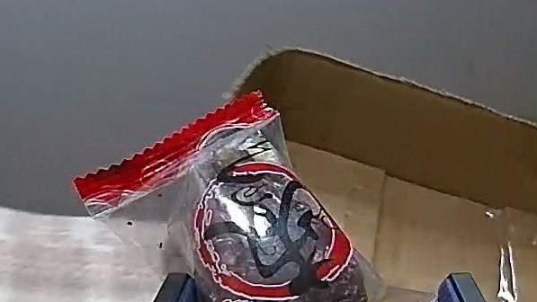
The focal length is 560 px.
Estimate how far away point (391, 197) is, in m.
0.326
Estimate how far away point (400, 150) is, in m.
0.332
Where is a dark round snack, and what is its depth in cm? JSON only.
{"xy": [277, 273], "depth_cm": 11.0}
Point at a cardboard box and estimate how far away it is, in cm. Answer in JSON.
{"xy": [412, 167], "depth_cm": 33.6}
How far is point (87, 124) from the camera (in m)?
0.696
